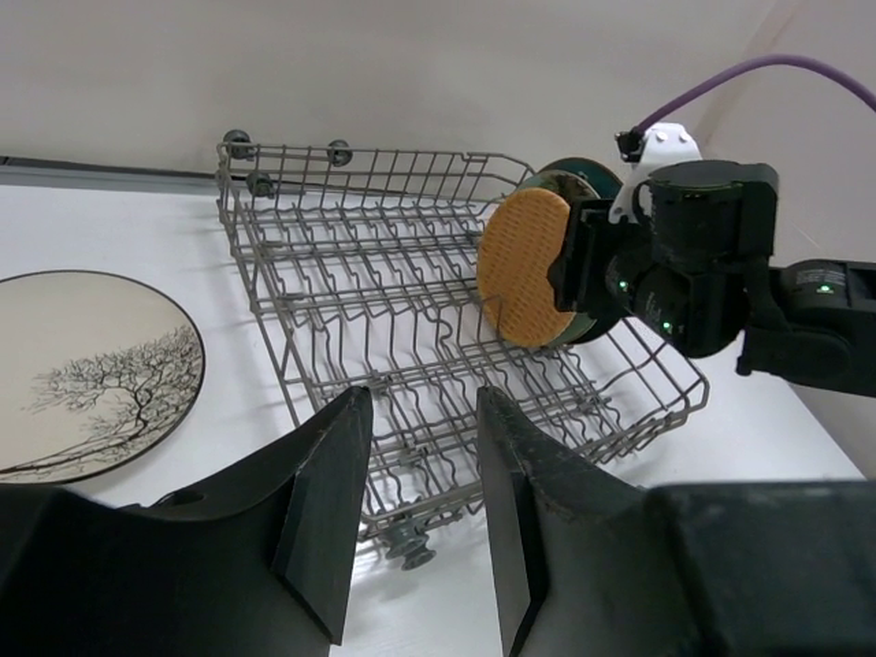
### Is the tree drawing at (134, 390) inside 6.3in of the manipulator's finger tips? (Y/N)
N

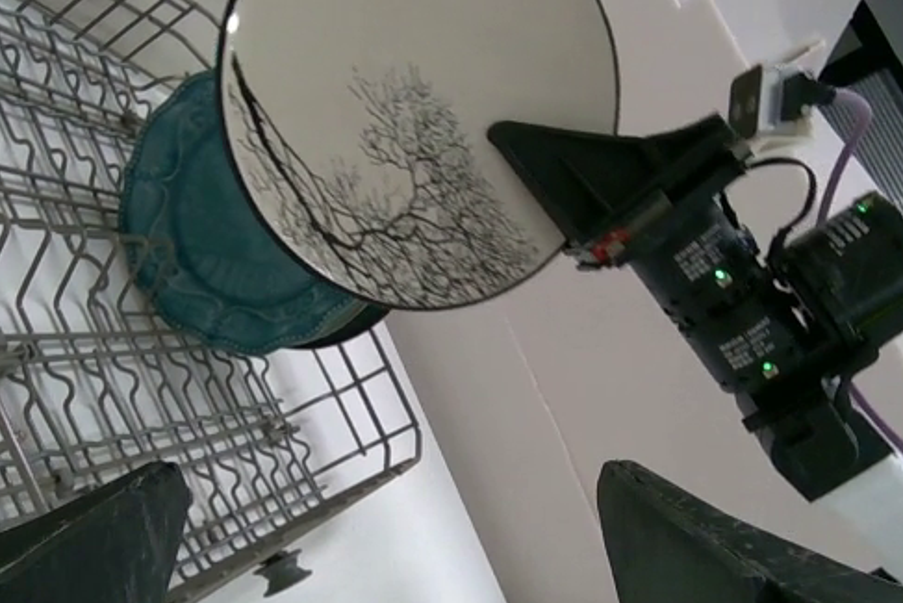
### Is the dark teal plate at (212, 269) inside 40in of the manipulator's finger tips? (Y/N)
Y

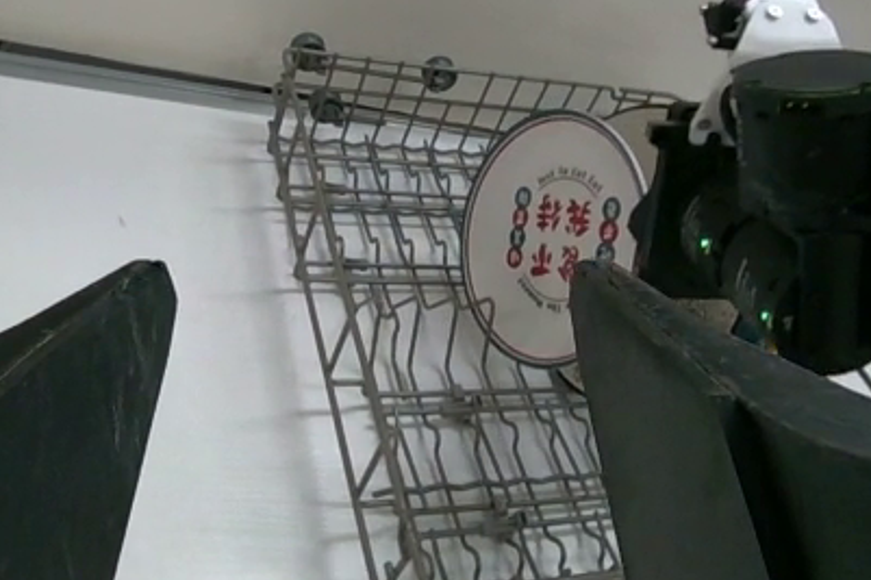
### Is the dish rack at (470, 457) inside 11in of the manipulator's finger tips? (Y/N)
N

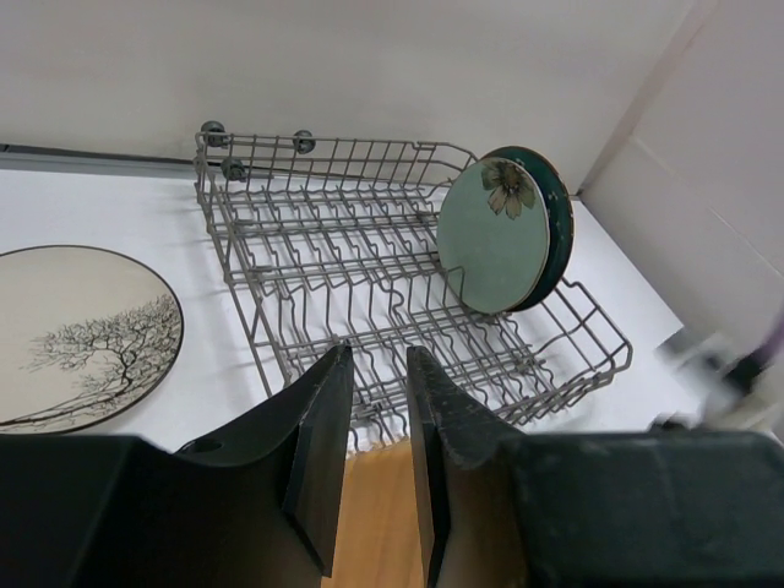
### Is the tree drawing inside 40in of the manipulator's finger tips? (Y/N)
Y

